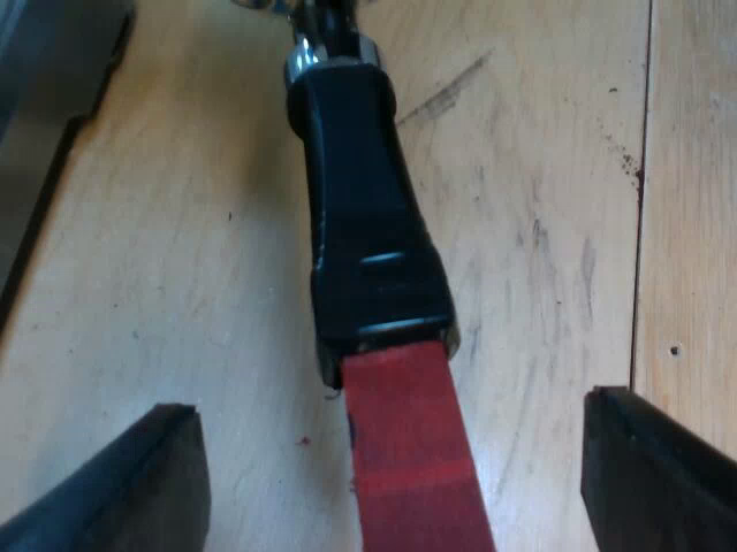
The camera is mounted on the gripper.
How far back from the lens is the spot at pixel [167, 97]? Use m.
The camera is 0.325 metres from the spot at pixel [167, 97].

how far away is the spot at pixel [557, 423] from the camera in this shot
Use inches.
Maybe 10.8 inches.

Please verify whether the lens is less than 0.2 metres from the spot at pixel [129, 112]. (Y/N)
N.

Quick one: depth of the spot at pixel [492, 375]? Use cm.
It's 28.0 centimetres away.

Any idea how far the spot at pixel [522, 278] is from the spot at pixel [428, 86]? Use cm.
It's about 10.5 centimetres.

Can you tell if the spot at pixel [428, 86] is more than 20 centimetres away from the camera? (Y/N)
Y.

